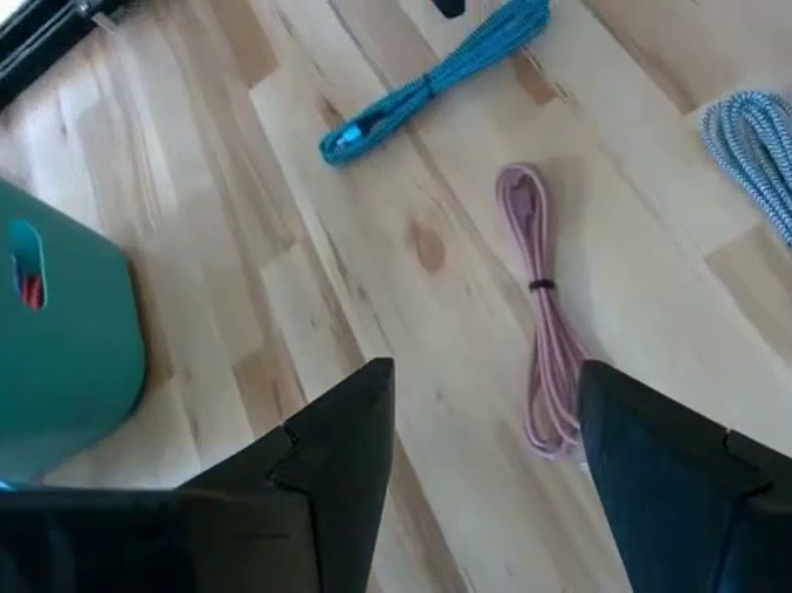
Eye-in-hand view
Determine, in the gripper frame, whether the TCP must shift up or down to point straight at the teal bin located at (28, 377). down
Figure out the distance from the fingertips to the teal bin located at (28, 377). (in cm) 29.8 centimetres
